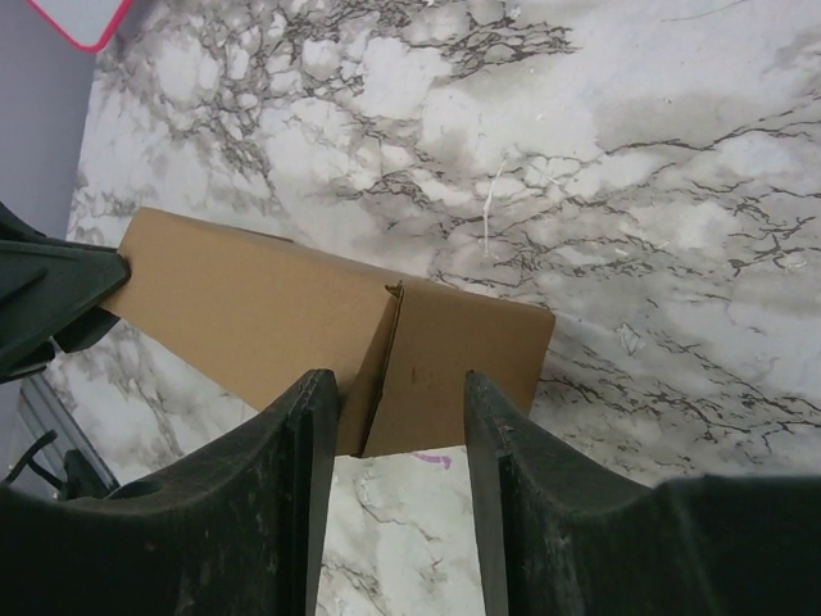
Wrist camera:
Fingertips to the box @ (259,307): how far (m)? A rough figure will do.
0.06 m

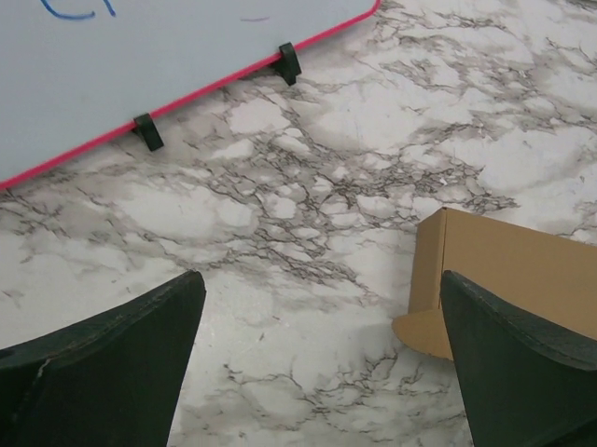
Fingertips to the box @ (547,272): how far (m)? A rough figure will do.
0.29 m

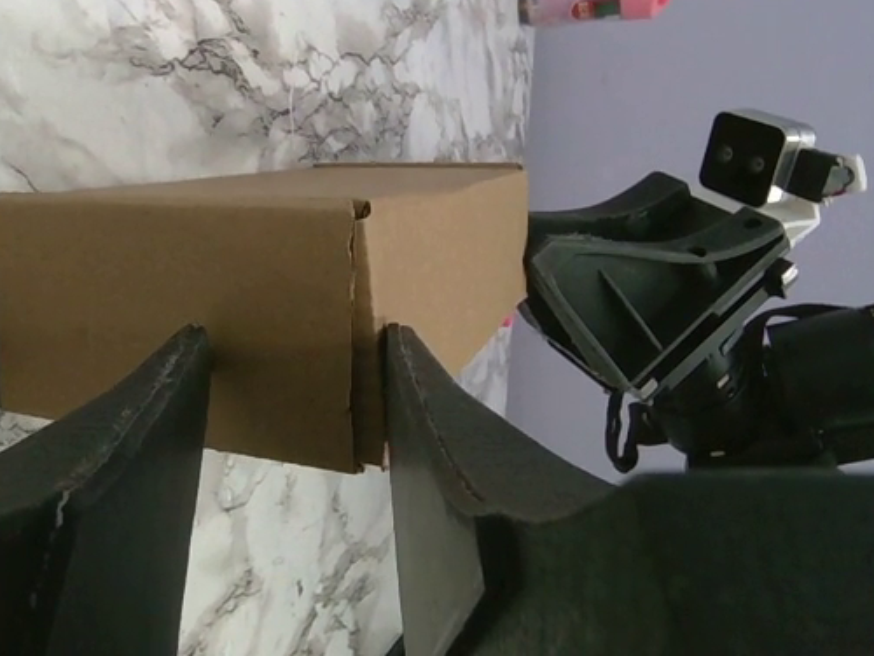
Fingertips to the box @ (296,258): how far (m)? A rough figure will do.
0.02 m

